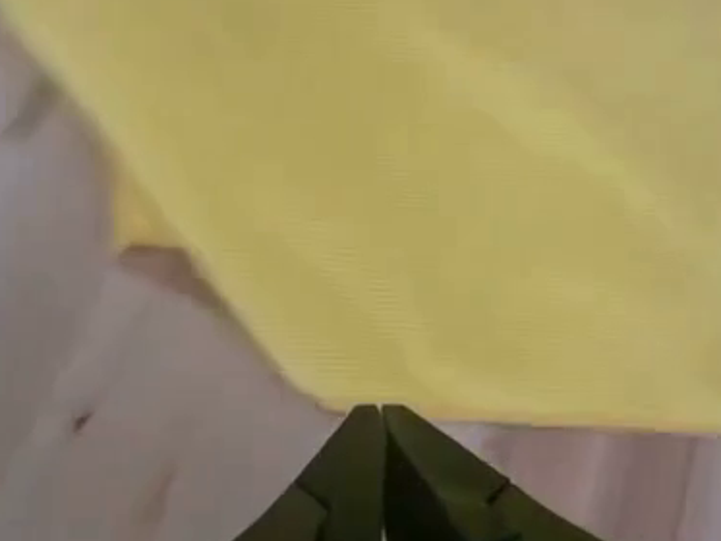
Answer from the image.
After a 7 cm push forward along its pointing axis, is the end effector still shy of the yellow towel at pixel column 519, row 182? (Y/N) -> Y
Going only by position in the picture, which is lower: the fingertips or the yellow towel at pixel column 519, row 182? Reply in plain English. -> The fingertips are lower in the picture.
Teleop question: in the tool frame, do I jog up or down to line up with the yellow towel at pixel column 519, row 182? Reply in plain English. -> Shift up.
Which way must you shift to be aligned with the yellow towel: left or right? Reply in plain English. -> Pretty sure it's right.
